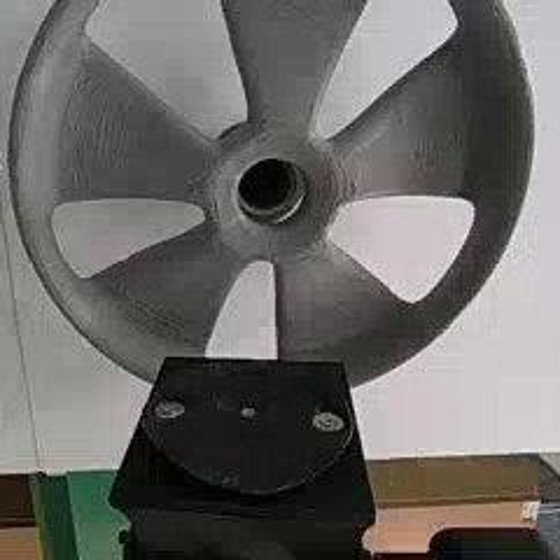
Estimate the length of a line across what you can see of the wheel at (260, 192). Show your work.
True span: about 28.3 cm
Edges: (12, 192), (523, 192)
Span in the image = 523 - 12 = 511 px
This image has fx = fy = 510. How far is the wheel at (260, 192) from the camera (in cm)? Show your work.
Distance = focal length * true span / span in the image = 510 * 28.3 / 511 = 28.2 cm
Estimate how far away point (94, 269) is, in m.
0.42
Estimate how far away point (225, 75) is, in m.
0.38
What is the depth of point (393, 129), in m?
0.29
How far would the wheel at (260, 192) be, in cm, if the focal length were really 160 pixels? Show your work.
Distance = focal length * true span / span in the image = 160 * 28.3 / 511 = 8.9 cm
